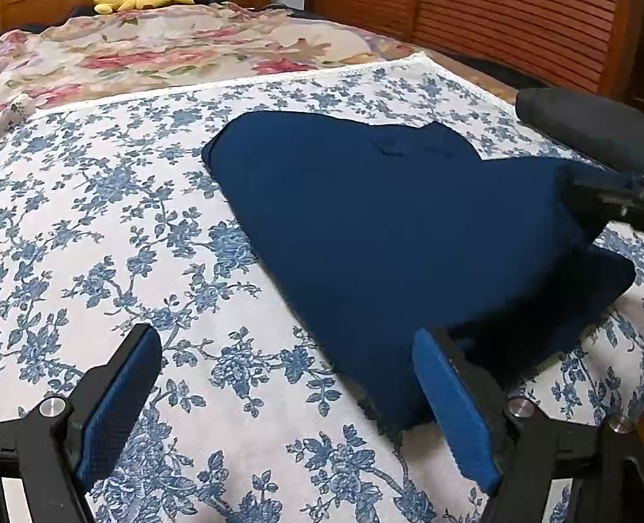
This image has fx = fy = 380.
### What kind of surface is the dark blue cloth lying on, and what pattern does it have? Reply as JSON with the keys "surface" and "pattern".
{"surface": "white fabric sheet", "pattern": "blue flowers"}

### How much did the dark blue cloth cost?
I can't tell its price from the photo.

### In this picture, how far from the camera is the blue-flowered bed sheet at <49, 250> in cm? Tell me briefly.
The blue-flowered bed sheet at <49, 250> lies at roughly 26.3 centimeters from the camera.

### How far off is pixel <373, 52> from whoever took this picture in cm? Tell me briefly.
From where the picture was taken, pixel <373, 52> is about 78.4 centimeters away.

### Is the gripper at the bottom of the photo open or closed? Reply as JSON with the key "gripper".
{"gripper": "open"}

